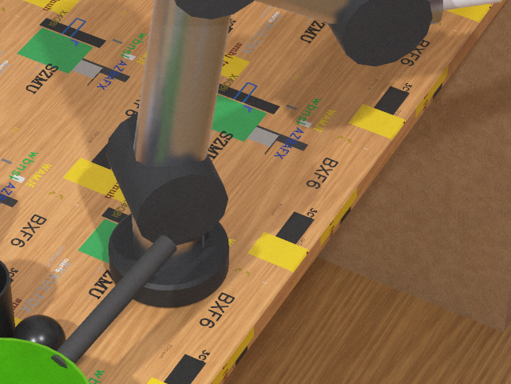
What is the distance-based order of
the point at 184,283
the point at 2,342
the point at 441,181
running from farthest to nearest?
the point at 441,181 → the point at 184,283 → the point at 2,342

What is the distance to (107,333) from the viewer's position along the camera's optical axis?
2230mm

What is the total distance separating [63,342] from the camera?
7.128 feet

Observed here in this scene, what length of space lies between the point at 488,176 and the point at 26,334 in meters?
1.095

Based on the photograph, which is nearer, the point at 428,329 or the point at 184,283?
the point at 184,283

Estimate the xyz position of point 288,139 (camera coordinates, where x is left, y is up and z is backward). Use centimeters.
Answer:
(-3.8, 6.0, -244.2)

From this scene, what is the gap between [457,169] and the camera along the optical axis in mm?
3099

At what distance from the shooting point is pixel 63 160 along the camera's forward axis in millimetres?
2416

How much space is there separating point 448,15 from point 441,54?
73mm

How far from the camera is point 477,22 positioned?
259.2cm

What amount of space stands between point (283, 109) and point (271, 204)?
0.158 m

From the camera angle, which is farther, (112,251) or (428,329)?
(428,329)

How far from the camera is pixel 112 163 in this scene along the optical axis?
7.243 feet

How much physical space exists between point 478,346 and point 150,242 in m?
1.140

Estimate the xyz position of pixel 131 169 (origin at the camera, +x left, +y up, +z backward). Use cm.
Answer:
(12.7, 2.3, -217.0)

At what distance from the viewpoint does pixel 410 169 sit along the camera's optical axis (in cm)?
314.9

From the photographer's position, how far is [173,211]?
2164 millimetres

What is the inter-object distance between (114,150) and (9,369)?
0.852 feet

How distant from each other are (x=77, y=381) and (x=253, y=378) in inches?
46.18

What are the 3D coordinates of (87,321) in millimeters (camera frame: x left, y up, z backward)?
(165, -127, -2078)

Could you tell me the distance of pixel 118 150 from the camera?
2195mm

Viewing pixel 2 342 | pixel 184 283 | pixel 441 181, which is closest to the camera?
pixel 2 342

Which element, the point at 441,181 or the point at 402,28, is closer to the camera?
the point at 402,28
